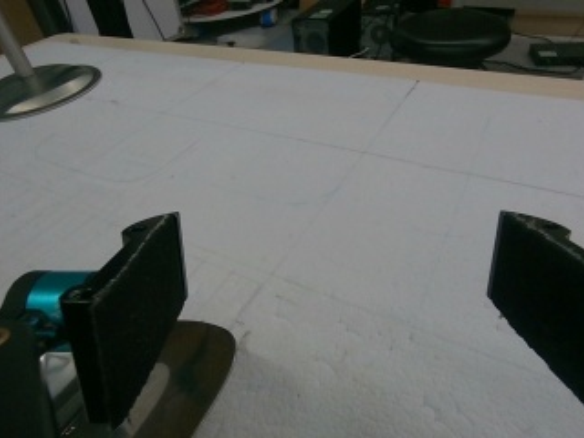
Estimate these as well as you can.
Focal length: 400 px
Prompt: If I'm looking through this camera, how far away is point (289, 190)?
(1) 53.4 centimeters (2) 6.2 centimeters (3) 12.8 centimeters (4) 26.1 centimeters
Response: (4) 26.1 centimeters

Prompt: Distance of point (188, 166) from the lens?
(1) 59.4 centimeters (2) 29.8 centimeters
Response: (2) 29.8 centimeters

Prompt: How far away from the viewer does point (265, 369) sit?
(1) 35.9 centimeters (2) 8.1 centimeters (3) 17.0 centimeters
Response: (3) 17.0 centimeters

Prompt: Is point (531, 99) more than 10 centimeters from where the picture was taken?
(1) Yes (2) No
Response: (1) Yes

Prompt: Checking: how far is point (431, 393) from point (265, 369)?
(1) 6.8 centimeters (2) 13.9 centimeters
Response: (1) 6.8 centimeters

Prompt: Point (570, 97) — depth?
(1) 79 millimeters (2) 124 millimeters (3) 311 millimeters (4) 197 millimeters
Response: (3) 311 millimeters

